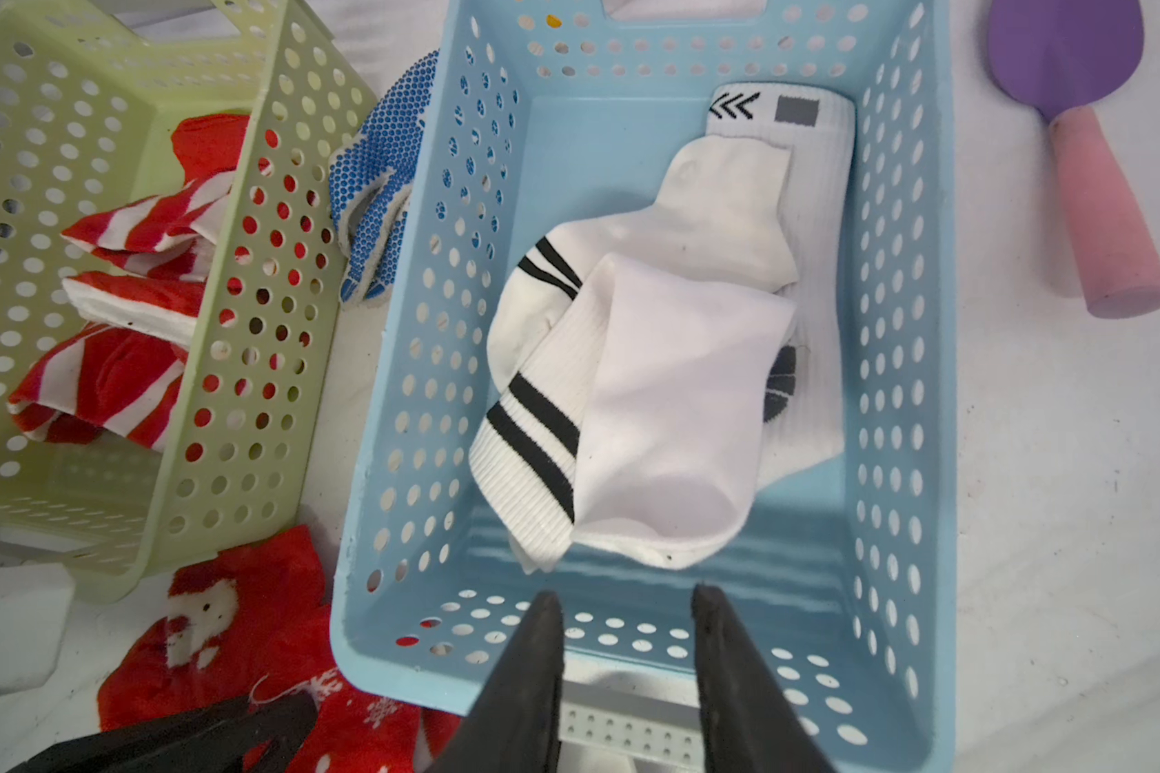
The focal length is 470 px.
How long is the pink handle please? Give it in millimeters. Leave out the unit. 102
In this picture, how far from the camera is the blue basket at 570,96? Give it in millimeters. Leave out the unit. 286
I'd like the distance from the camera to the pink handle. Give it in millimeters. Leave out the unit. 192
